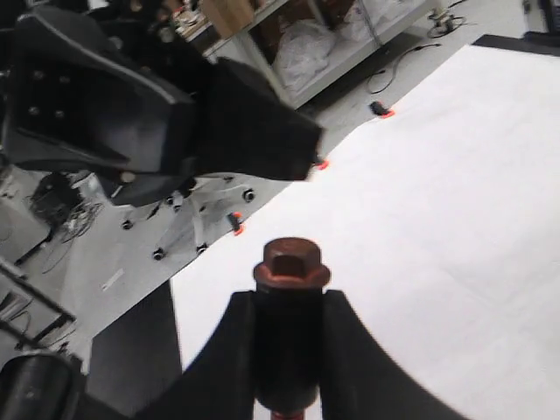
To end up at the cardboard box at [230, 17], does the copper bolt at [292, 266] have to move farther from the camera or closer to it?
farther
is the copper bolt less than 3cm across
Yes
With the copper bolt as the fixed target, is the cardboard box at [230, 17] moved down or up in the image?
down
